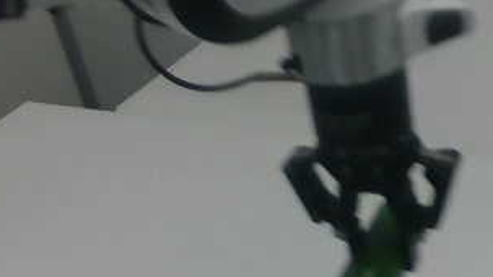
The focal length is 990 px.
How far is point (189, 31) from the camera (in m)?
0.586
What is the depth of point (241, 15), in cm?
57.6
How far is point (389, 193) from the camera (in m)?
0.732
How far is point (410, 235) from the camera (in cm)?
75.4
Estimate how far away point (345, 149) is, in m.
0.698
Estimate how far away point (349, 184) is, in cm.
74.0
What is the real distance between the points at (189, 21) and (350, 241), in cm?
26.1
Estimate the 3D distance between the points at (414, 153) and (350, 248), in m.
0.108
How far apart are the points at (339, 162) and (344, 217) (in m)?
0.050
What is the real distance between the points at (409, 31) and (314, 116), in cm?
9.2
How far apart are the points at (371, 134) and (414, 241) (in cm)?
11.3
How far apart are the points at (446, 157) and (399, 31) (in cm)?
10.8
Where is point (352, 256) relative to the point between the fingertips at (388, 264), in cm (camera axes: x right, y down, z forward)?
-2.9, -0.7, -0.7
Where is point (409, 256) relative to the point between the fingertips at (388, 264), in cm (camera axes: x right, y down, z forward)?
1.5, -0.8, -2.6
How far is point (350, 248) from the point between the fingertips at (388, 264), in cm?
3.5
